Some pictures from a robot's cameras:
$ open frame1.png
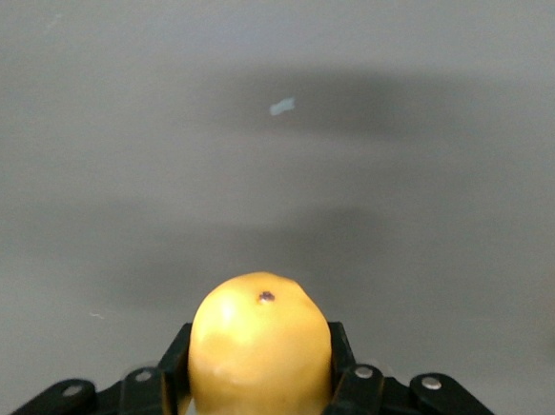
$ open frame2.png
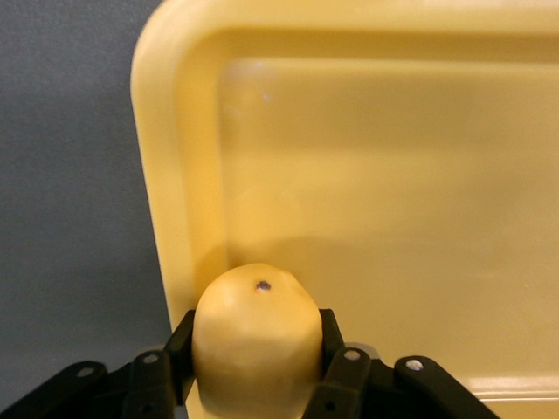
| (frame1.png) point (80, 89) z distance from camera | 8.5 in |
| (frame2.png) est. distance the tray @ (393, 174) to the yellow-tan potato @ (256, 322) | 3.6 in |
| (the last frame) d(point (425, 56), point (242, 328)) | 4.9 in |
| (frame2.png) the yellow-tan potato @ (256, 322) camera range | 4.8 in |
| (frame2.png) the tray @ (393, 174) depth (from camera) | 6.2 in |
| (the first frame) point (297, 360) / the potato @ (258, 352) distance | 0.5 in |
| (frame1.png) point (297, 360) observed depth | 4.7 in |
